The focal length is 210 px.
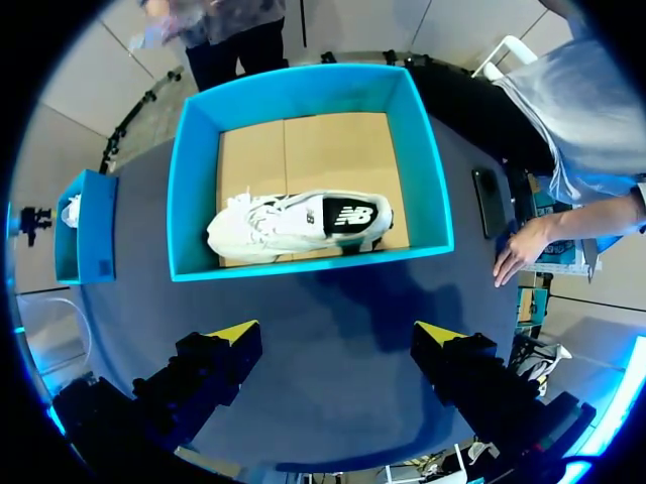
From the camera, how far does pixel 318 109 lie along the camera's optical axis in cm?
35.0

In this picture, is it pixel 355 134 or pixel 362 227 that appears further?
pixel 355 134

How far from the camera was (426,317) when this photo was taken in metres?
0.38

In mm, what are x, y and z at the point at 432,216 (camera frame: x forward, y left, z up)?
(273, -133, 44)

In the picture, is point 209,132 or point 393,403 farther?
point 393,403

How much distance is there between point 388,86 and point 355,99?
6.8cm

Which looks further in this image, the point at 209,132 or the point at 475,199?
the point at 475,199

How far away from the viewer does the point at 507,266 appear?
0.36 m

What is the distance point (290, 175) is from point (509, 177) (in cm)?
53.2

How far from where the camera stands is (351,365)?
14.47 inches

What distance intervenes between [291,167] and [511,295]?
584 millimetres

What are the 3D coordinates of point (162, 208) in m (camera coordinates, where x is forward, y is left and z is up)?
(0.355, 0.398, 0.090)

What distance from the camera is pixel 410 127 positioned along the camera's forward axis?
0.943 feet

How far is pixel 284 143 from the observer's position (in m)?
0.36

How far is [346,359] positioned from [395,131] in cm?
44.6

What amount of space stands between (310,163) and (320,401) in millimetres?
481

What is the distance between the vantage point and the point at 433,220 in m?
0.27

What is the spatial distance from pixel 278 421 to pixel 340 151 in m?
0.60

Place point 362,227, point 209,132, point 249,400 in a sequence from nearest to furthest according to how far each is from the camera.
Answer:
point 362,227 → point 209,132 → point 249,400

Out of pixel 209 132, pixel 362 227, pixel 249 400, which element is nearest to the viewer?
pixel 362 227

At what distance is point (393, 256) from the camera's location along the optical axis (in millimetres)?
232

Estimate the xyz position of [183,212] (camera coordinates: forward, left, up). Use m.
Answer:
(0.249, 0.226, 0.052)

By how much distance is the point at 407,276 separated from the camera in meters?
0.38
